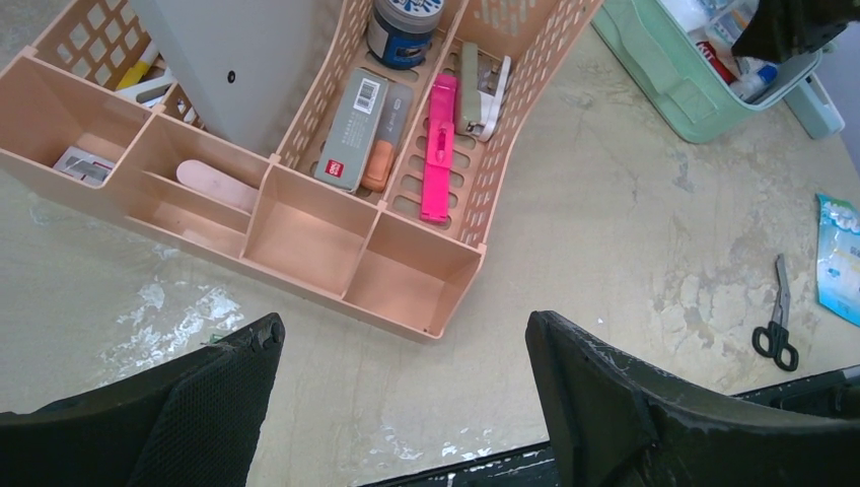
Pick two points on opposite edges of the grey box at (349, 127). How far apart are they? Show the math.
Real span ~ 3.4 cm
Opposite edges: (333, 122), (374, 137)
Span in pixels = sqrt((374 - 333)**2 + (137 - 122)**2) = 44 px
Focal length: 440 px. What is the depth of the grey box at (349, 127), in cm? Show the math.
Distance from the camera = focal length * real span / span in pixels = 440 * 3.4 / 44 = 34.0 cm
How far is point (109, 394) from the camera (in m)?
0.08
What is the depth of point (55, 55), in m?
0.29
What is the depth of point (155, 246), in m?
0.34
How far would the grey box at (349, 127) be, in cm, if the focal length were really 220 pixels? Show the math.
Distance from the camera = focal length * real span / span in pixels = 220 * 3.4 / 44 = 17.0 cm
